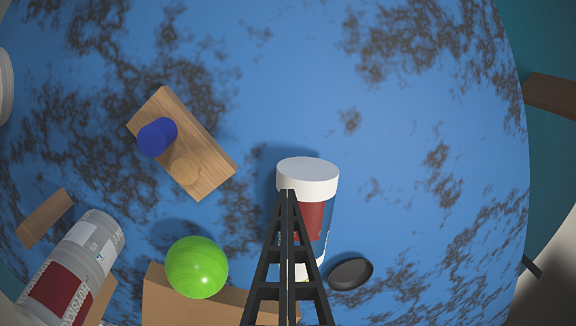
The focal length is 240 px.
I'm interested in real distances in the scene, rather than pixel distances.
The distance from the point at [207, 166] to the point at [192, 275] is 0.084 m.
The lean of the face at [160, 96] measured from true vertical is 90 deg.
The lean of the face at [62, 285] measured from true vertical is 0 deg.
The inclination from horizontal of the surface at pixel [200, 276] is 37 deg.
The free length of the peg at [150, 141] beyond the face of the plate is 0.025 m.
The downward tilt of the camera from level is 67 deg.
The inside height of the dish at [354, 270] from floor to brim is 0.009 m.
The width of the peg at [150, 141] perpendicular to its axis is 0.021 m.
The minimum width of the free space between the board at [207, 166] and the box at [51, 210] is 0.121 m.
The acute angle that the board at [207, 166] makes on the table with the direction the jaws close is 53 deg.
